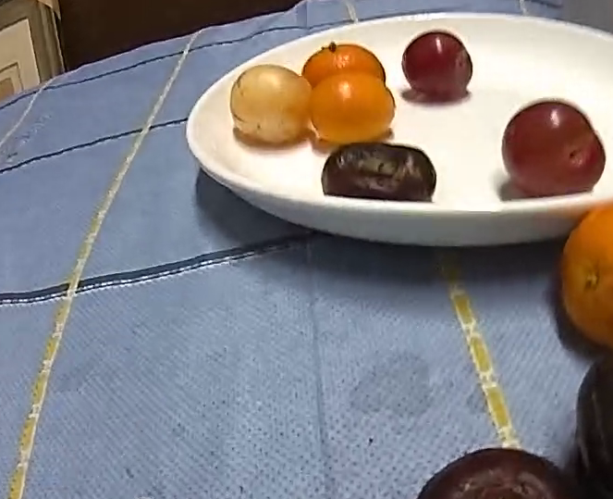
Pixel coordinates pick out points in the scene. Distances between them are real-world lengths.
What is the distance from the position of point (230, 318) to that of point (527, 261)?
0.363ft

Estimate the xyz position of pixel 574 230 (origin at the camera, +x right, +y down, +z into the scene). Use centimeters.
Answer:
(8.2, -0.8, 16.2)

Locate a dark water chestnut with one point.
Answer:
(377, 171)

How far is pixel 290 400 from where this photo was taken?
16.9 centimetres

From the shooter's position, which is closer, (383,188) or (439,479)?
(439,479)

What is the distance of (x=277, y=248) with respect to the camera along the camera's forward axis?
0.231 m

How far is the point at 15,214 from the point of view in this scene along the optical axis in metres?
0.320

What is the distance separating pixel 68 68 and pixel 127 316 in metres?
1.037

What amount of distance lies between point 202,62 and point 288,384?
1.215 ft

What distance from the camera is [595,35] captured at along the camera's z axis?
1.007 feet

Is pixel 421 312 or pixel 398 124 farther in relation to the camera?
pixel 398 124

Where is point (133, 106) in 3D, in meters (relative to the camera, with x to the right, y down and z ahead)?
(-0.135, -0.113, 0.419)

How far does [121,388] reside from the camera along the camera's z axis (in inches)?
7.39

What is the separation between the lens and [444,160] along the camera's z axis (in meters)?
0.258

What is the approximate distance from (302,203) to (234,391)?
0.065 metres

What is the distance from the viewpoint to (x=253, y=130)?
277 millimetres

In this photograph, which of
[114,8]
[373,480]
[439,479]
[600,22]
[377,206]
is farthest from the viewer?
[114,8]

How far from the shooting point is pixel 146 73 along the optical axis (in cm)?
48.3
